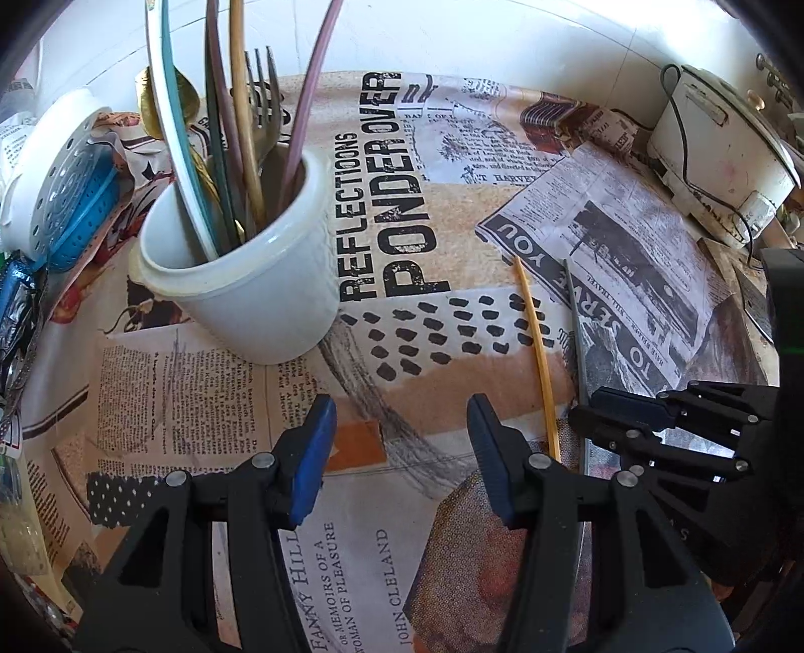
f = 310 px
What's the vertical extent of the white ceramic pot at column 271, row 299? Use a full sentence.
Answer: In this pose, the height of the white ceramic pot at column 271, row 299 is 3.7 in.
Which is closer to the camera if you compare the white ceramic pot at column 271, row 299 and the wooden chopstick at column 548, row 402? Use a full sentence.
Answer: In the comparison between the white ceramic pot at column 271, row 299 and the wooden chopstick at column 548, row 402, the closer to the camera is the white ceramic pot.
